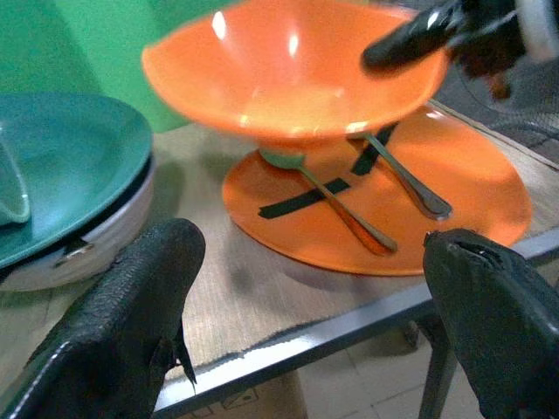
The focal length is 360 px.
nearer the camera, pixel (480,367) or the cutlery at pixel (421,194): pixel (480,367)
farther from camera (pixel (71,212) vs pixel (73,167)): pixel (73,167)
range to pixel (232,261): 26 cm
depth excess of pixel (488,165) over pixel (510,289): 21 cm
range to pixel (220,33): 27 cm
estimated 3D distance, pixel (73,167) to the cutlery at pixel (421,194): 27 cm
